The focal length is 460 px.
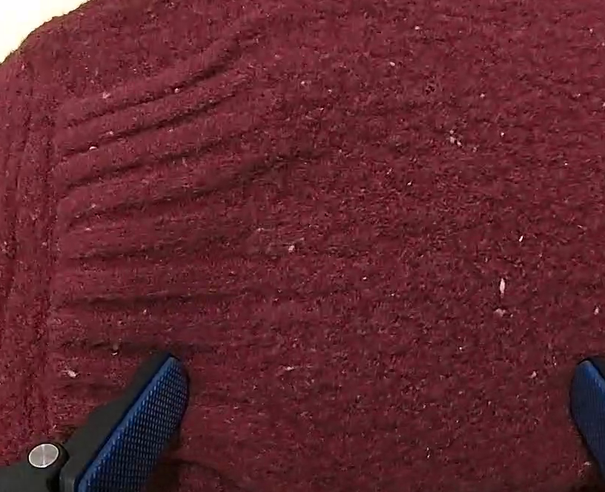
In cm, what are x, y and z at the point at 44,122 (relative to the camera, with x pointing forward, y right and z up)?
(13.3, -8.9, 3.9)

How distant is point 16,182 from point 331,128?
4.05 inches

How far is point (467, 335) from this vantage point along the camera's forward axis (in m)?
0.096

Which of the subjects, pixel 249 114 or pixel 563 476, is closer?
pixel 563 476

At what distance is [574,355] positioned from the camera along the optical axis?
91mm

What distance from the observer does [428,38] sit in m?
0.112

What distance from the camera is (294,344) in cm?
10.3

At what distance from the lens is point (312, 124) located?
0.366 ft

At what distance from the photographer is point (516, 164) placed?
0.103 meters

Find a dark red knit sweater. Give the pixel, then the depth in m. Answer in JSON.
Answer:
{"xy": [410, 186], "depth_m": 0.106}

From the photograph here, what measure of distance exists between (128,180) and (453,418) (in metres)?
0.101

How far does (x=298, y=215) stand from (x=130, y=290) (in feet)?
0.156

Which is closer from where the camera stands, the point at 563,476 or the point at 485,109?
the point at 563,476

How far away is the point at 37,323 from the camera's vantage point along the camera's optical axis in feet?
0.378

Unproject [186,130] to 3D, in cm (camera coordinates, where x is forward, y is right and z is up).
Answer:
(11.8, -3.2, 3.0)

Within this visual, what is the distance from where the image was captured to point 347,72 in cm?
11.2

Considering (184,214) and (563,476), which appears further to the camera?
(184,214)
